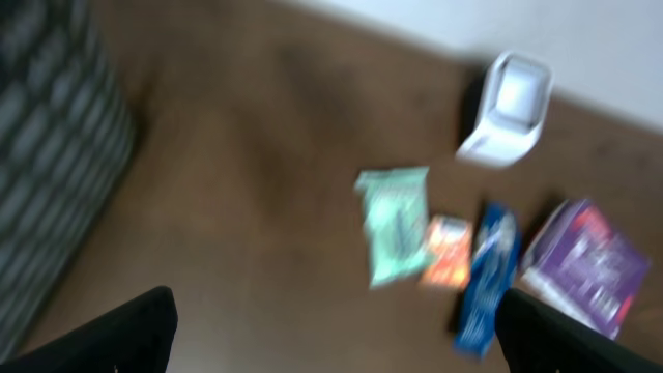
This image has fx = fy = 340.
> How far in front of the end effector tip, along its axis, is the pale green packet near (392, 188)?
About 0.319 metres, forward only.
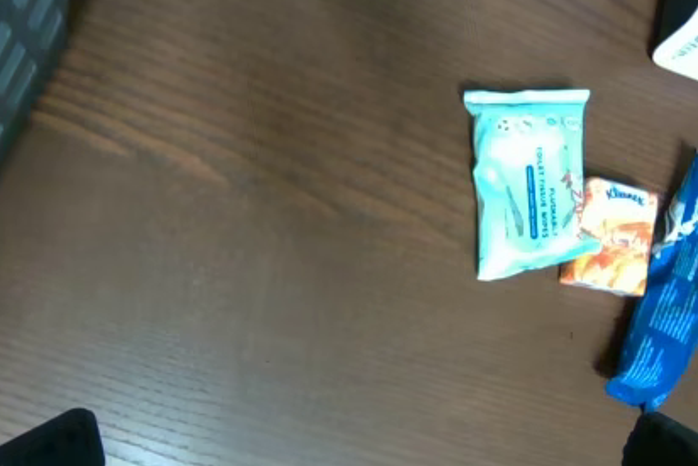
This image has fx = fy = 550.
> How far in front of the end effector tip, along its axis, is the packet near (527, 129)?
About 0.295 metres, forward only.
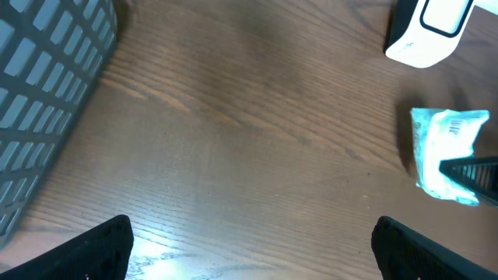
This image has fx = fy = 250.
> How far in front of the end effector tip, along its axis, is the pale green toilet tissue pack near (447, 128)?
About 0.250 metres, forward only.
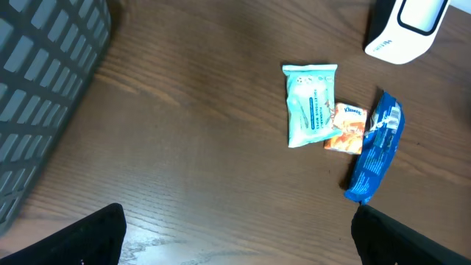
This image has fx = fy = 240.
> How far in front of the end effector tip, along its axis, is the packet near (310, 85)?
About 0.292 metres, forward only.
